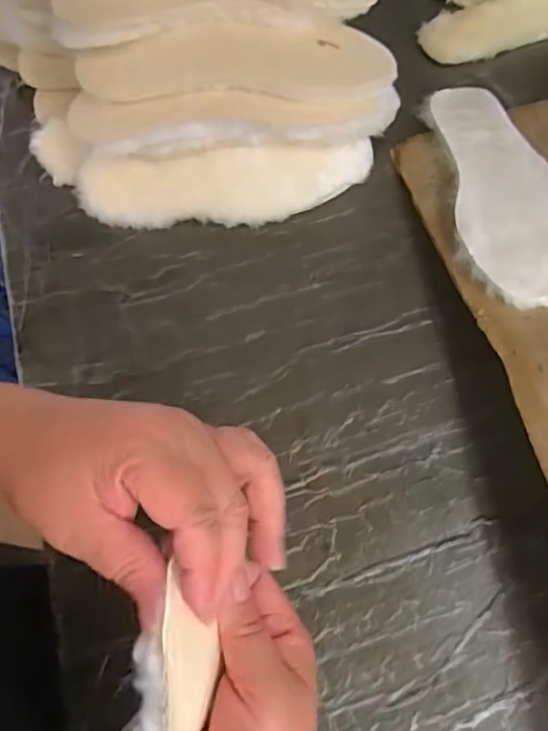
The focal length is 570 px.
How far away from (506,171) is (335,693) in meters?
0.438

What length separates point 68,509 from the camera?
9.67 inches

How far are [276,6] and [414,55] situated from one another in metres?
0.205

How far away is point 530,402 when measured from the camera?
390mm

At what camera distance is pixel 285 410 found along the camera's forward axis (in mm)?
476

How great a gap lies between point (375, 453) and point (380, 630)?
0.126m

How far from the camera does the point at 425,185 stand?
1.735ft

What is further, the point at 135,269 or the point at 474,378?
the point at 135,269

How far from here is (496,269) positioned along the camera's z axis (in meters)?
0.439

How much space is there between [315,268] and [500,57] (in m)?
0.333

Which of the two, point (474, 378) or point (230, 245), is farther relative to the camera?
point (230, 245)

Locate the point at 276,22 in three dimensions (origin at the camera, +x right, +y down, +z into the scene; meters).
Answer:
(0.004, -0.305, 0.483)

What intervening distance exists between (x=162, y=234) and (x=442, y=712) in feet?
1.477

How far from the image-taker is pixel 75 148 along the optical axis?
1.718ft

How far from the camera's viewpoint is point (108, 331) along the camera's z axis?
51.8cm

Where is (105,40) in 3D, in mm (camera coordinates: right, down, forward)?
(-138, -275, 469)

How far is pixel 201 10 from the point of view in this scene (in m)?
0.468

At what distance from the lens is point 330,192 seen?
541 millimetres

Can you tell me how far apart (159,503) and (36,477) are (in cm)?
5.3

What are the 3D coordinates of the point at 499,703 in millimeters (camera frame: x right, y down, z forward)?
(154, 223, 391)
